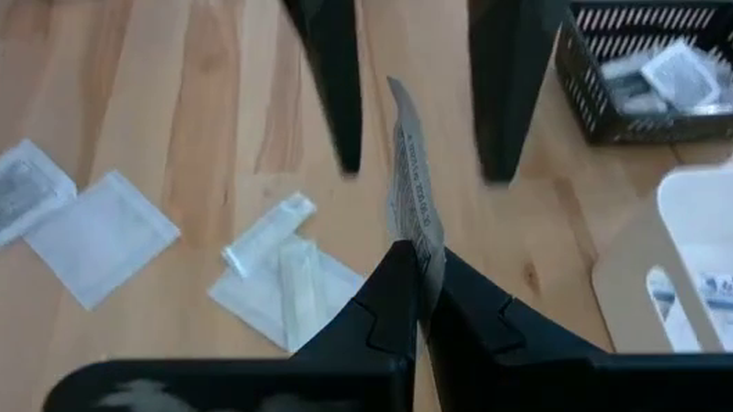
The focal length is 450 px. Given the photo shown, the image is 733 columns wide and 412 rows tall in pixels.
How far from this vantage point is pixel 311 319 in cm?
24.4

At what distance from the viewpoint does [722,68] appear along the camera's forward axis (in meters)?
0.33

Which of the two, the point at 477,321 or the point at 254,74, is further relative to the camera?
the point at 254,74

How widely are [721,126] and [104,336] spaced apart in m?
0.40

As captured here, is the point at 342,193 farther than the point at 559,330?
Yes

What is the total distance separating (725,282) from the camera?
0.26 m

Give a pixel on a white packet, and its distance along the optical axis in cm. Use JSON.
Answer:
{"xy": [412, 199], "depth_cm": 10.4}

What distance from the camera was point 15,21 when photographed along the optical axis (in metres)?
0.34

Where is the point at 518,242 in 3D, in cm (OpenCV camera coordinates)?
(9.3, 2.2, 27.3)

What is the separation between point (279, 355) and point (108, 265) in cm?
10.7

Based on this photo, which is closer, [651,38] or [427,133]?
[427,133]

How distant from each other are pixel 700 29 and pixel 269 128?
0.34 m

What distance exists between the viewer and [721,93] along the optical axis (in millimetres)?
316

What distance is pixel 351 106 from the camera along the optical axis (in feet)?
0.35

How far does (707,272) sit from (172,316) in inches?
12.08

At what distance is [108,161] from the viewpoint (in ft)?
0.94

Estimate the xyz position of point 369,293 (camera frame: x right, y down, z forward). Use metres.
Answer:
(0.001, 0.015, 0.077)

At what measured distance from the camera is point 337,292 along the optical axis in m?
0.25
